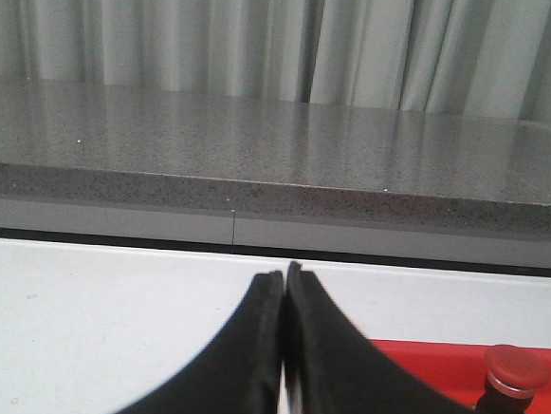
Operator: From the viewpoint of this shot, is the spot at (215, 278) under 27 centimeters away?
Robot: no
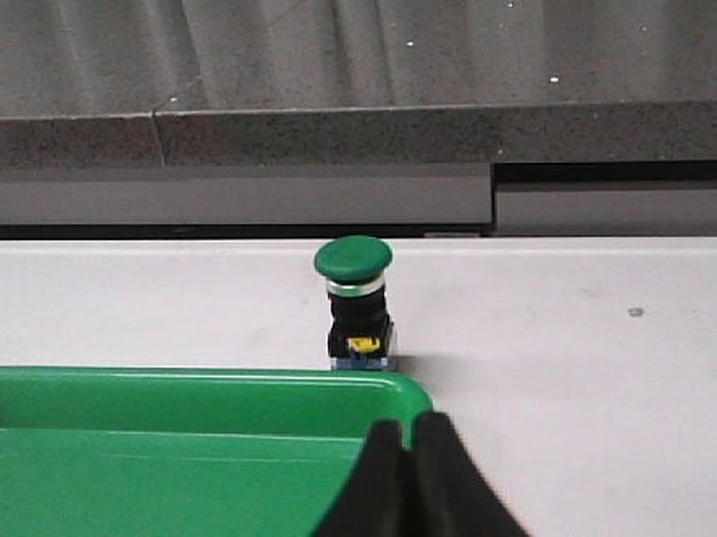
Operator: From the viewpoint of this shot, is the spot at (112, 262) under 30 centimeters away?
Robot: no
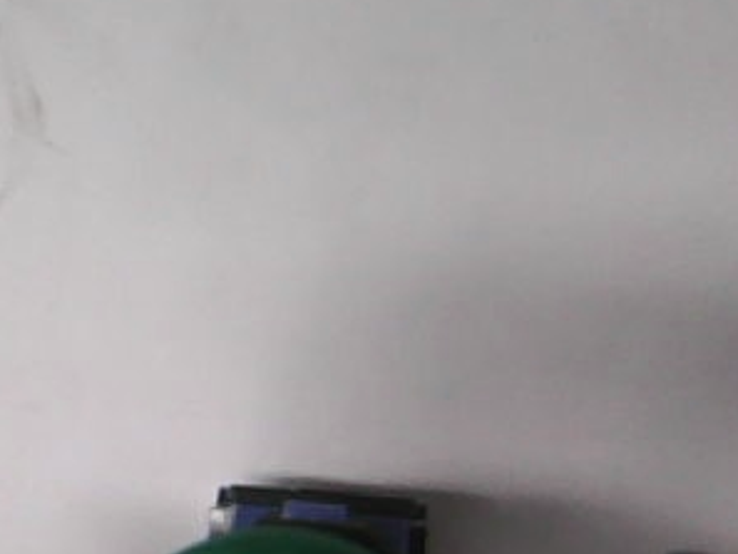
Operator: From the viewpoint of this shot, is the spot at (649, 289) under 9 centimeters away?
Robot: no
